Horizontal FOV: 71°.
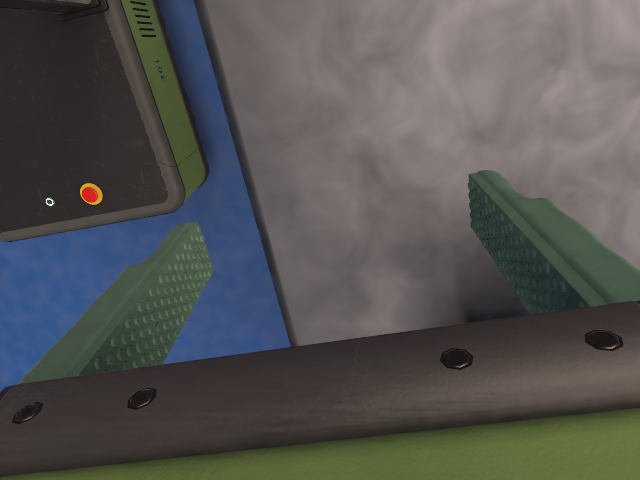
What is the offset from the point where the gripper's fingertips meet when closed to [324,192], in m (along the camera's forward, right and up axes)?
(0.183, -0.002, 0.033)

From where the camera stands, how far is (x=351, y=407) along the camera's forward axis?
0.062m

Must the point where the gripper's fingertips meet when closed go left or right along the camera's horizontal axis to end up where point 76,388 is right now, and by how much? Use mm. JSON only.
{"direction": "left", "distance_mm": 49}

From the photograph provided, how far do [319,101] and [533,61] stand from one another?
0.513 feet

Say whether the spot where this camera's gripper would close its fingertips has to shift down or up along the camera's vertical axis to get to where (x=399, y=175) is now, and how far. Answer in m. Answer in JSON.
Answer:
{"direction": "up", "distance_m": 0.046}

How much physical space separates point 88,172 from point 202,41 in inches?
16.25

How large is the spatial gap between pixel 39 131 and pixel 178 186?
29.0cm

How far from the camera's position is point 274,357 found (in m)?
0.075

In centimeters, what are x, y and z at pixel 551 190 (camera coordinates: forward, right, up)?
(35.9, 18.6, 4.0)

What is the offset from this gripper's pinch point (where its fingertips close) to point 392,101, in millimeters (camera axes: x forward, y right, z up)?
(150, 49, 98)

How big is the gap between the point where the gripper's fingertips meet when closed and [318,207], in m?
0.190

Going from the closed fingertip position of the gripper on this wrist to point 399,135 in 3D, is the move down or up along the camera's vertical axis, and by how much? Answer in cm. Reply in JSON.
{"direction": "up", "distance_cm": 7.5}

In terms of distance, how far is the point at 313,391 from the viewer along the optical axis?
0.066 metres

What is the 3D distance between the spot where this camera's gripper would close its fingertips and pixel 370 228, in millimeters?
198

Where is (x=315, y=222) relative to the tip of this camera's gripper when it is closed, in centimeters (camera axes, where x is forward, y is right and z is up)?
(19.4, -0.9, 0.9)

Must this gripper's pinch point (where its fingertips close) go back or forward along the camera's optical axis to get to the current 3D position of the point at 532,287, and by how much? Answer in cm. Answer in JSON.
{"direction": "back", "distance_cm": 6.5}

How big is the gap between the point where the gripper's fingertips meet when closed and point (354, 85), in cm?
18.4

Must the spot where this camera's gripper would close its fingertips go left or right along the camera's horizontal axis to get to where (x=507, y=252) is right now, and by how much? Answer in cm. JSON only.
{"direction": "right", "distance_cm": 5.2}

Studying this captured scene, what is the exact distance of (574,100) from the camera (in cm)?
33.0

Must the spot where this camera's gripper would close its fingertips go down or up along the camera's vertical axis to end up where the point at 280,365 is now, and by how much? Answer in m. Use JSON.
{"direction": "down", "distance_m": 0.027}
